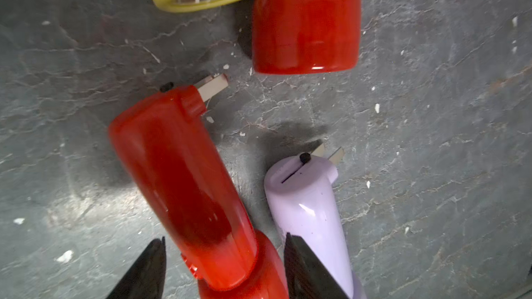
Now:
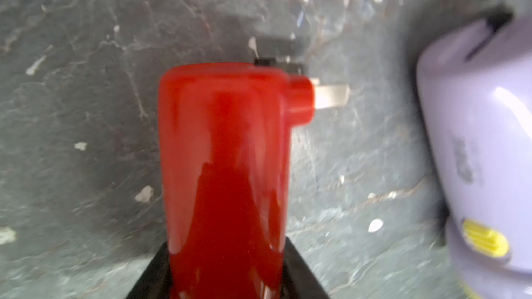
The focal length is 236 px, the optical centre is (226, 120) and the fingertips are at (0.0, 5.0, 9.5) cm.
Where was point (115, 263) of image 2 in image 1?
out of view
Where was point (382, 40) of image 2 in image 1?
[246, 158]
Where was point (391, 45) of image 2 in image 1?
[253, 161]
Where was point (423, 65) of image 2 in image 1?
[267, 177]
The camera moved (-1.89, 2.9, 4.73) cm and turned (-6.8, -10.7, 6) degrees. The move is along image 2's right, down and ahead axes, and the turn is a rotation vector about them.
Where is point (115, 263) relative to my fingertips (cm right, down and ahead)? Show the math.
In image 1: out of view, so can't triangulate
Estimated depth: about 9.5 cm
Right of the camera: about -4.4 cm
Down from the camera: about 5.4 cm
Offset = (right, down, depth) - fingertips = (-4.4, 5.4, 9.5) - (0.0, 5.0, 9.5) = (-4.4, 0.4, 0.0) cm
Between the fingers? maybe
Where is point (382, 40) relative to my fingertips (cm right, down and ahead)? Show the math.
In image 1: (246, 158)
Lens distortion: small
With the camera's turn undone = (246, 158) rotated by (6.8, 10.7, -6) degrees = (294, 126)
Disparity in x = 294 - 382 = -88 px
Pixels from centre = 294 - 226 = 68 px
Depth = (focal length * move right - pixels from centre * move ahead) / disparity = (236 * (-1.89) - 68 * 4.73) / (-88) = (-446.04 - 321.64) / (-88) = -767.68 / (-88) = 8.7 cm
Right of the camera: about 5.8 cm
Down from the camera: about -2.8 cm
Offset = (right, down, depth) - fingertips = (5.8, -2.8, 8.7) - (0.0, 5.0, 9.5) = (5.8, -7.8, -0.8) cm
Between the fingers? no
